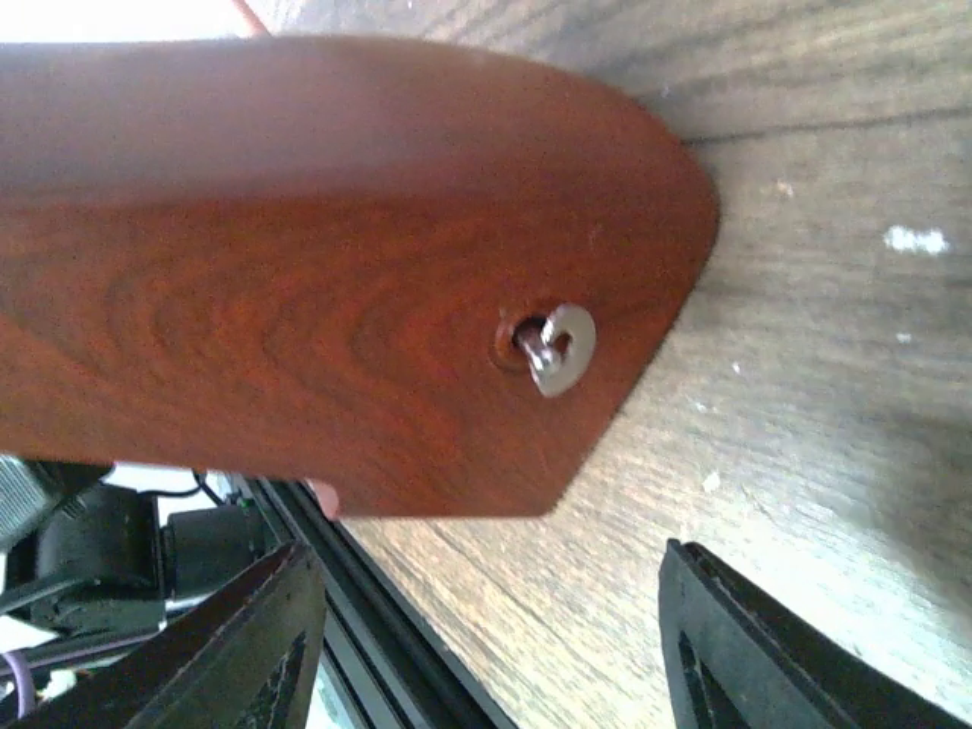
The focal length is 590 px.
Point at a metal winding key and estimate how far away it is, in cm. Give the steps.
Position in the image: (558, 365)
Opposite edges: (531, 367), (594, 330)
Apparent span = √((594 − 531)² + (367 − 330)²) = 73 px
True span ≈ 1.5 cm
Depth = focal length × true span ÷ apparent span = 590 × 1.5 ÷ 73 = 12.1 cm
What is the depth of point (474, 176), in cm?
10.1
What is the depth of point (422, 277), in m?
0.104
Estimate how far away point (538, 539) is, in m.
0.180
